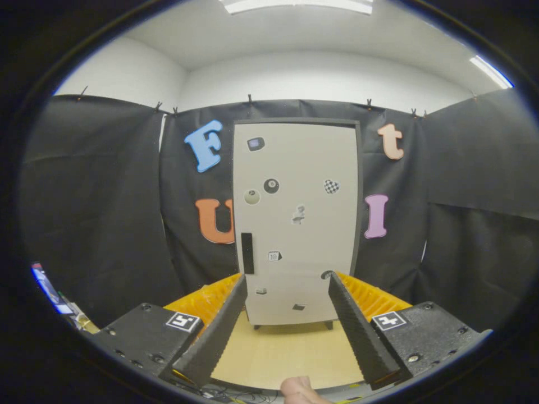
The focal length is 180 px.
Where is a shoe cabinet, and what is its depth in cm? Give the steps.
Location: (296, 225)
Opposite edges: (233, 221), (357, 221)
Apparent span = 357 - 233 = 124 px
Real span ≈ 36.2 cm
Distance from the camera = focal length × real span / apparent span = 180 × 36.2 / 124 = 52.5 cm
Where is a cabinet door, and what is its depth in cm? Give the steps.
Location: (305, 163)
Opposite edges: (233, 221), (357, 221)
Apparent span = 357 - 233 = 124 px
Real span ≈ 36.3 cm
Distance from the camera = focal length × real span / apparent span = 180 × 36.3 / 124 = 52.7 cm
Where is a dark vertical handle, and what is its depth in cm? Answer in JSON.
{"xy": [247, 253], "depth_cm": 51.2}
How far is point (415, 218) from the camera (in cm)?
96.5
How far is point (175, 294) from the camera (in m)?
0.928
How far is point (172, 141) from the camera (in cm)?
96.6
